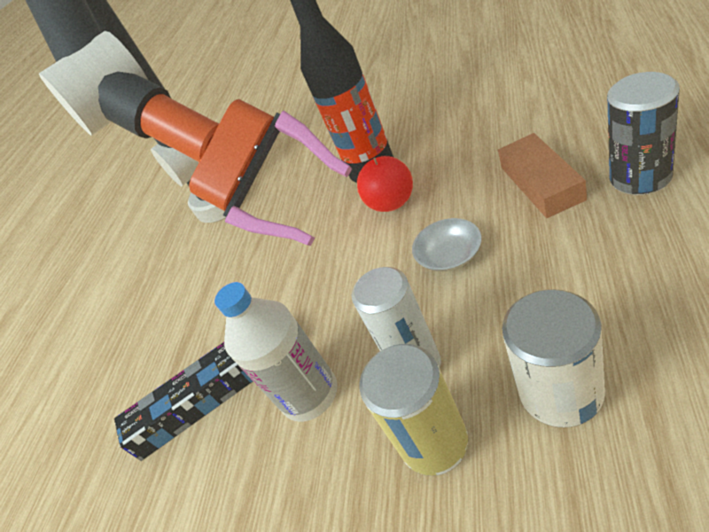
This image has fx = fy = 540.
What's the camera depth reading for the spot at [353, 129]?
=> 29.6 in.
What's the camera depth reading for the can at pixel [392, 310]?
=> 18.4 in.
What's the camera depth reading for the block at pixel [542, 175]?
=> 25.7 in.
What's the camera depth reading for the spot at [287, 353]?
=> 19.9 in.
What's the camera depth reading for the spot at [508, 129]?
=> 31.0 in.
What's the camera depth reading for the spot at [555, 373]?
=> 16.2 in.
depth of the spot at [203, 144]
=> 20.3 in.
